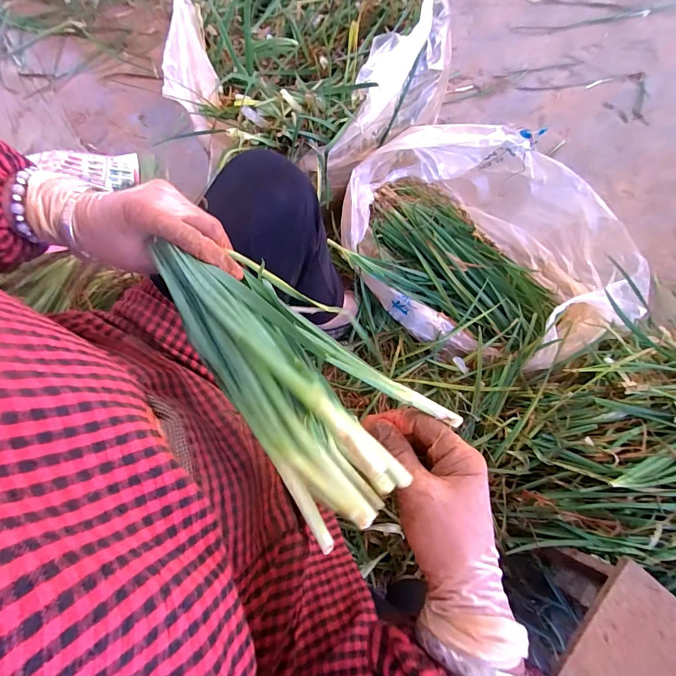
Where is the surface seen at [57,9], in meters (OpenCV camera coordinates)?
(-0.929, -1.092, 1.167)

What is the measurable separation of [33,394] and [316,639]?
1.079ft

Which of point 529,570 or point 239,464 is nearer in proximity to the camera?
point 239,464

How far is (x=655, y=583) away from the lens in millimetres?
401

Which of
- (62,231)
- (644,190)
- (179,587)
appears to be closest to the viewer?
(179,587)

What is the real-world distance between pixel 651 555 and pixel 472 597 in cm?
47.3

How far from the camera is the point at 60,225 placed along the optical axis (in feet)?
0.966

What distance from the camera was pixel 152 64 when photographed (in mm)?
1111

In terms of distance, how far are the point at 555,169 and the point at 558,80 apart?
0.628 meters

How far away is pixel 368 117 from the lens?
602 mm

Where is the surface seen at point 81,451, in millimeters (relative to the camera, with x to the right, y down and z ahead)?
(-121, 53, 166)

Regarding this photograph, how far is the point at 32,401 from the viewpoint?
156mm

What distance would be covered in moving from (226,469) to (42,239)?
0.826ft

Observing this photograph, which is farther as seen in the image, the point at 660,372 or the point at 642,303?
the point at 642,303

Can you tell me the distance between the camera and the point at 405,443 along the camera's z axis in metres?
0.260

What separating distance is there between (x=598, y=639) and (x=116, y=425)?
1.743 feet

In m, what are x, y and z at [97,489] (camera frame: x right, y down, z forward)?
(-0.112, 0.070, 0.164)

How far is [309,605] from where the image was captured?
0.347 m

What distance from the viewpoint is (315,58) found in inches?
27.27

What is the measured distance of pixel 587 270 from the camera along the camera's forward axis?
797 mm

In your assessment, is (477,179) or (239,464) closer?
(239,464)

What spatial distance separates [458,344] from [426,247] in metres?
0.211

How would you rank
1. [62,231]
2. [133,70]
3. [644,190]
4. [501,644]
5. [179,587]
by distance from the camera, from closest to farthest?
[179,587] → [501,644] → [62,231] → [644,190] → [133,70]
